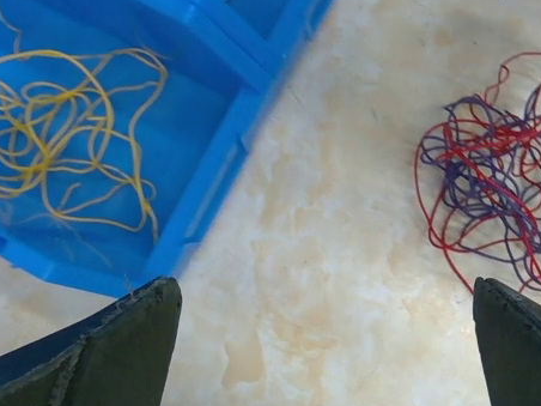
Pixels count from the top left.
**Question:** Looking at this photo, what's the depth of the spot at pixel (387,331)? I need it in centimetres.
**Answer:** 33.8 centimetres

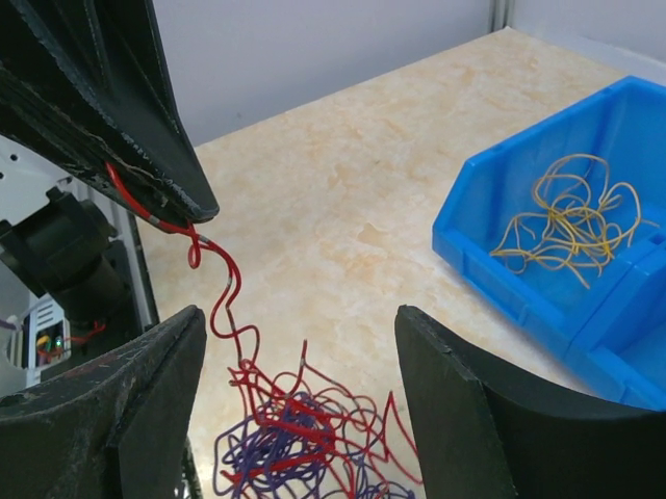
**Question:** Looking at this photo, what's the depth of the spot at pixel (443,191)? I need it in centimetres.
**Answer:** 53.4 centimetres

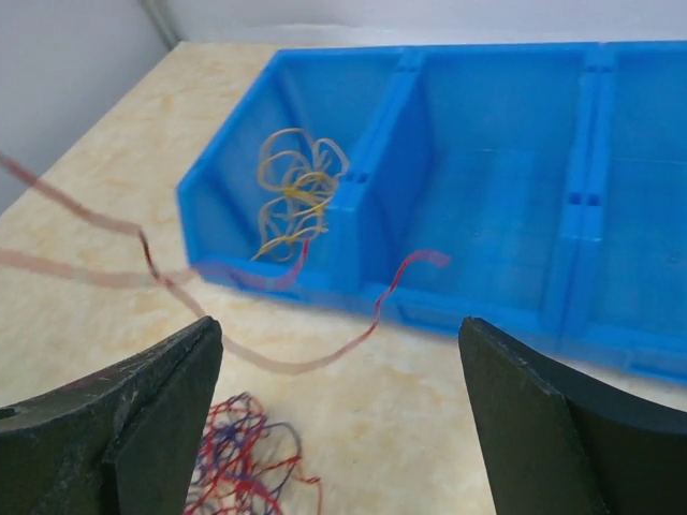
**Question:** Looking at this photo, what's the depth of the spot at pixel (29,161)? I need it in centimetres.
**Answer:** 69.6 centimetres

